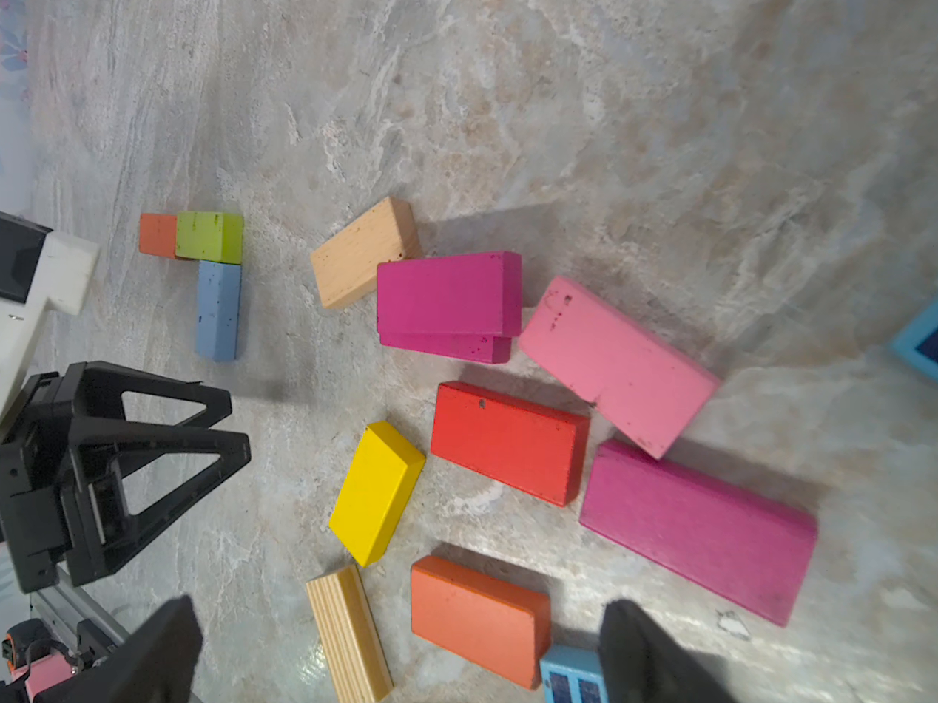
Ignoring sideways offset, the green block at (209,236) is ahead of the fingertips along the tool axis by 0.257 metres.
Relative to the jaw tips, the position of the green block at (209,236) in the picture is higher.
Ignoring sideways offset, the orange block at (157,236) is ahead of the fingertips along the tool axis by 0.303 metres.
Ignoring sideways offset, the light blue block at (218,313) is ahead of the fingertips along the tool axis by 0.235 metres.
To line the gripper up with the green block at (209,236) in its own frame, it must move 0.002 metres up.
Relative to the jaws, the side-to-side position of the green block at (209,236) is 0.132 metres left.
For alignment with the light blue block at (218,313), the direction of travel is left.
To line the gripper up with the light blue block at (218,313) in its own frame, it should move 0.125 metres left and 0.039 metres down.
